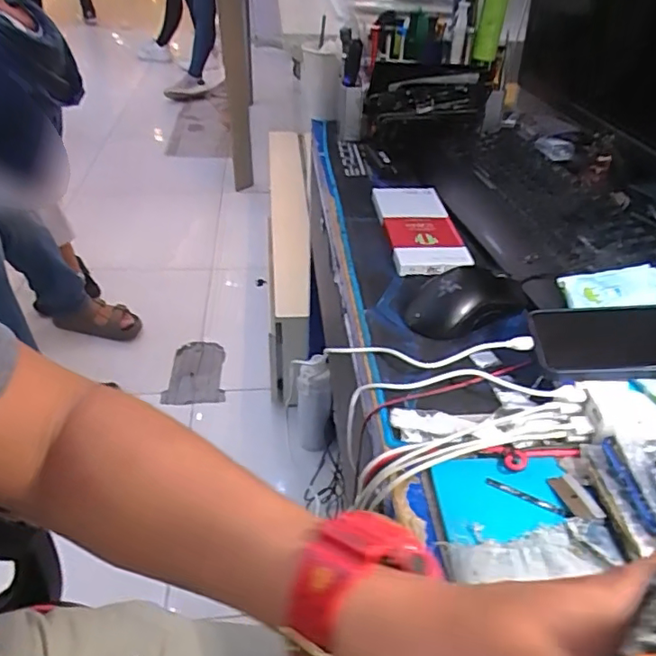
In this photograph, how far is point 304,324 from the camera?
53.63 inches

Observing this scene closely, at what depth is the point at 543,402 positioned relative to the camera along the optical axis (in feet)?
1.41

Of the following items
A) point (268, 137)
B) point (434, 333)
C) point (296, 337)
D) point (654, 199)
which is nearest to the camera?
point (434, 333)

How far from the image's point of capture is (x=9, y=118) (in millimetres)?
1472

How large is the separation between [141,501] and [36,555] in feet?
1.09

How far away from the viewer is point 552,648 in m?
0.16

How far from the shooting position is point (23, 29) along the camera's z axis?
1.42 metres

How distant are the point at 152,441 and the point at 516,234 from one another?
0.49 meters

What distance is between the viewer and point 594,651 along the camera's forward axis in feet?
0.51

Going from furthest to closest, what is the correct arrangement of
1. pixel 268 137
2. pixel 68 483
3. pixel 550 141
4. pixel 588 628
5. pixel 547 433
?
pixel 268 137 → pixel 550 141 → pixel 547 433 → pixel 68 483 → pixel 588 628

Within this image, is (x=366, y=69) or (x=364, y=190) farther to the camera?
(x=366, y=69)

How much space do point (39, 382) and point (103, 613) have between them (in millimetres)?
308

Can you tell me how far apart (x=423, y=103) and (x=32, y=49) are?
1138 mm

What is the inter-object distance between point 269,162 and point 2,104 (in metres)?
1.34

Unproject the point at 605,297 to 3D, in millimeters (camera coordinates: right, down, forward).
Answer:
(261, -28, 509)

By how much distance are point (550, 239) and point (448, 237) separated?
114 mm

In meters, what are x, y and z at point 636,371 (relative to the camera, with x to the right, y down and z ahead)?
(0.238, 0.034, 0.416)

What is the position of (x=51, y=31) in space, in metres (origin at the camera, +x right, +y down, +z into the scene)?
(-0.716, -0.770, 1.469)

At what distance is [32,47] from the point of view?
1.43 meters

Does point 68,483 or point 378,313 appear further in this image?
point 378,313

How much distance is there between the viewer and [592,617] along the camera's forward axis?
6.40 inches

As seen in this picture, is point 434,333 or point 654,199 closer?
point 434,333

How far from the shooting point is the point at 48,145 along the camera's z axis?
151.5cm
